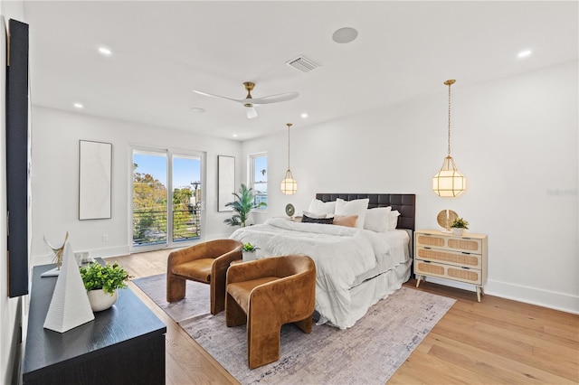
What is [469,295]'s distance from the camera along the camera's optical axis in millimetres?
3463

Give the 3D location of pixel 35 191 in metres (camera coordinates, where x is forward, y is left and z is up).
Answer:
(4.54, 4.09, 0.02)

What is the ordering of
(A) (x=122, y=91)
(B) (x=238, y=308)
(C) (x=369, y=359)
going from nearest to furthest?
(C) (x=369, y=359) → (B) (x=238, y=308) → (A) (x=122, y=91)

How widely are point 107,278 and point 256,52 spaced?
2348 mm

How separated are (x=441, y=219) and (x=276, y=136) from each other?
3.89 meters

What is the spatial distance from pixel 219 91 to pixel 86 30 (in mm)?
1599

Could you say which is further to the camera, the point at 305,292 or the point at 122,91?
the point at 122,91

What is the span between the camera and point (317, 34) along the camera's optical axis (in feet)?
8.16

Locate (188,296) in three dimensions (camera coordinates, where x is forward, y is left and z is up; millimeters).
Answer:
(3367, 1207, -1251)

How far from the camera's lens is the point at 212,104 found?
4.38 metres

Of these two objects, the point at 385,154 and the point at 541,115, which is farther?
the point at 385,154

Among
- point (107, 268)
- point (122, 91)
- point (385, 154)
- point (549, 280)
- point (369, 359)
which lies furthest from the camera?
point (385, 154)

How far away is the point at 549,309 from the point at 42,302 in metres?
4.55

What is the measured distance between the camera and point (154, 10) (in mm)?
2188

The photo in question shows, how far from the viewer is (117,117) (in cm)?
514

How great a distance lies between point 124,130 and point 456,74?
557 cm

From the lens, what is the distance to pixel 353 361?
2.13 metres

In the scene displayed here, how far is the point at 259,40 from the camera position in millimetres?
2582

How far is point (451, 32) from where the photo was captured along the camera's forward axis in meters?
2.45

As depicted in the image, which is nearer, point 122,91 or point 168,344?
point 168,344

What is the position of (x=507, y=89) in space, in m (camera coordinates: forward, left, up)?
(3.42, -2.64, 1.26)

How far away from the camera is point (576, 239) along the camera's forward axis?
2.99 meters

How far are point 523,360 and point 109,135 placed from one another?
6461 millimetres
